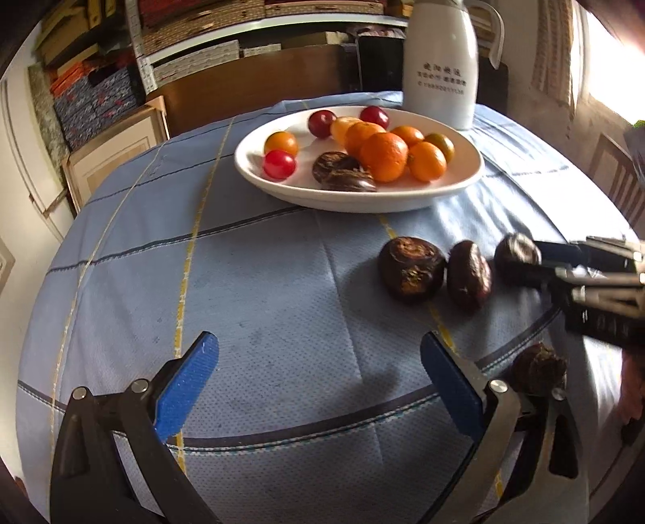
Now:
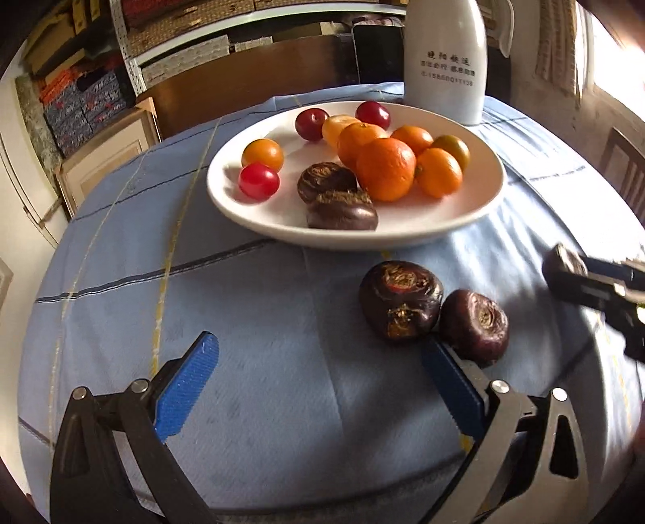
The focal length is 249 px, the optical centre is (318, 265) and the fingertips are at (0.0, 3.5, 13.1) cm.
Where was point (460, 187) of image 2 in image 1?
[444, 173]
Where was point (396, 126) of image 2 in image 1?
[394, 126]
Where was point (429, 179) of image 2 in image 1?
[419, 166]
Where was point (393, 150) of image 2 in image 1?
[390, 141]
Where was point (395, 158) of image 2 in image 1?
[391, 147]
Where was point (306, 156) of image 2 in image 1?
[316, 149]
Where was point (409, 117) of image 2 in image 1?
[405, 120]
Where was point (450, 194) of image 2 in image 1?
[436, 178]
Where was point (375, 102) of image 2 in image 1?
[376, 107]
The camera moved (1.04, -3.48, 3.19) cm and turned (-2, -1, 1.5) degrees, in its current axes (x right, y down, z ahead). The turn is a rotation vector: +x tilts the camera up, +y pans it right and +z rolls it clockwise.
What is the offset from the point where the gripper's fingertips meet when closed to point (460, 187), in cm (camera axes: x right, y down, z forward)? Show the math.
Match in image 1: (444, 173)
Lens distortion: too large to triangulate
Depth ≈ 17.4 cm
Right of the camera ≈ 11.8 cm
Down from the camera ≈ -6.4 cm
From the fingertips = (right, down, depth) - fingertips = (11.8, -6.4, 17.4) - (0.0, 3.5, 13.1) = (11.8, -9.9, 4.3) cm
Would closing now pinch that exact spot? no
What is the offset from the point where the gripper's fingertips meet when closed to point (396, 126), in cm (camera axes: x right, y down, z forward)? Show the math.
Match in image 1: (394, 126)
Lens distortion: too large to triangulate
Depth ≈ 25.3 cm
Right of the camera ≈ 9.3 cm
Down from the camera ≈ -16.5 cm
From the fingertips = (right, down, depth) - fingertips = (9.3, -16.5, 25.3) - (0.0, 3.5, 13.1) = (9.3, -20.0, 12.2) cm
Would closing now pinch that exact spot? no
